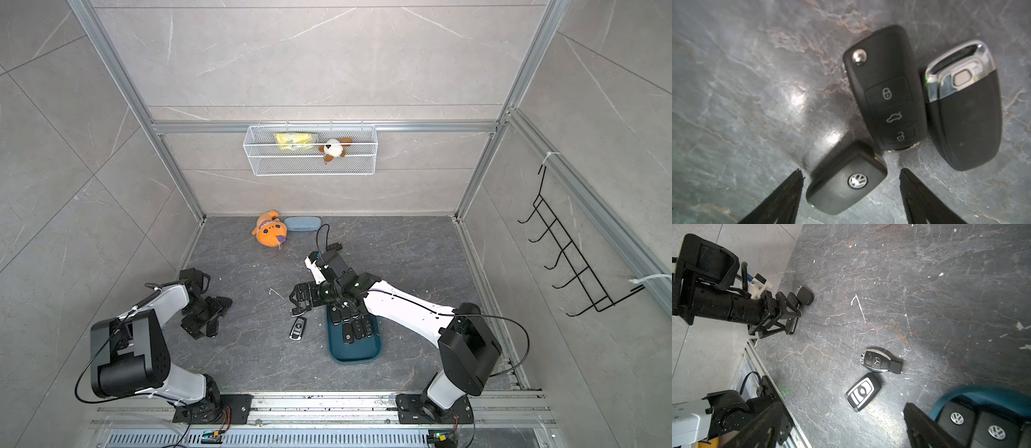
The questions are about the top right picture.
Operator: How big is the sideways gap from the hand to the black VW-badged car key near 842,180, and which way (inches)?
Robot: 0.2 inches left
